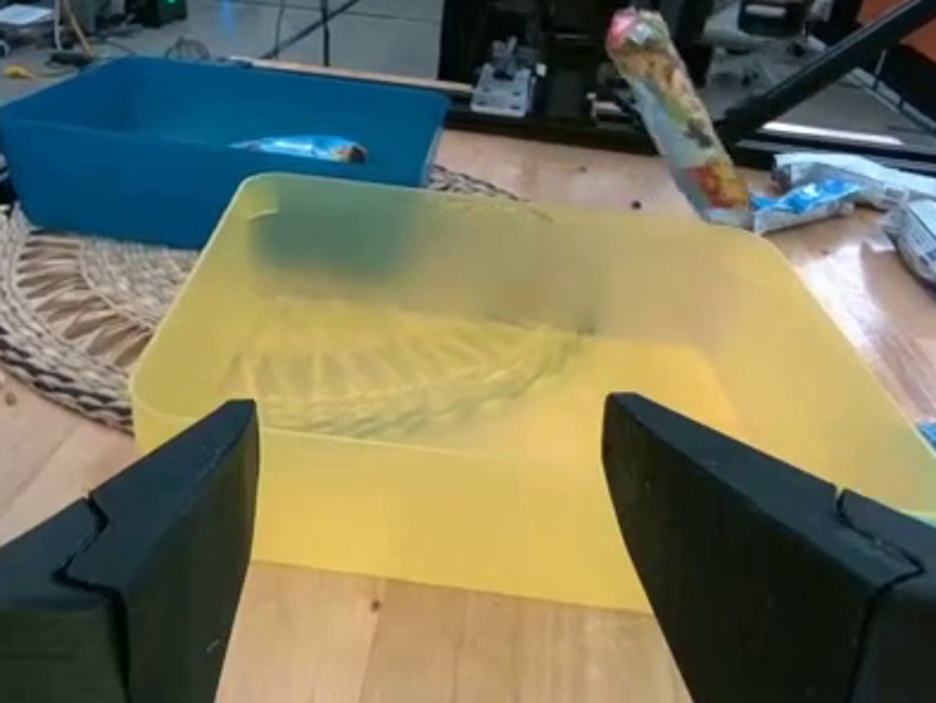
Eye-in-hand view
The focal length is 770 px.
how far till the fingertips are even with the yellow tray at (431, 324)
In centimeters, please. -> 28.2
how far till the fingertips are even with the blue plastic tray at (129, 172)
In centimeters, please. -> 33.9
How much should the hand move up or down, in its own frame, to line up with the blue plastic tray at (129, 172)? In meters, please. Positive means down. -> 0.034
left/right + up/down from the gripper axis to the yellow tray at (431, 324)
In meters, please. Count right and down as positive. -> [0.029, 0.104]
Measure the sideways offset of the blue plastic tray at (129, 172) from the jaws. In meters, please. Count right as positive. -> -0.141
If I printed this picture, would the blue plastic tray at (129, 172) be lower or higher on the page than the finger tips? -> higher
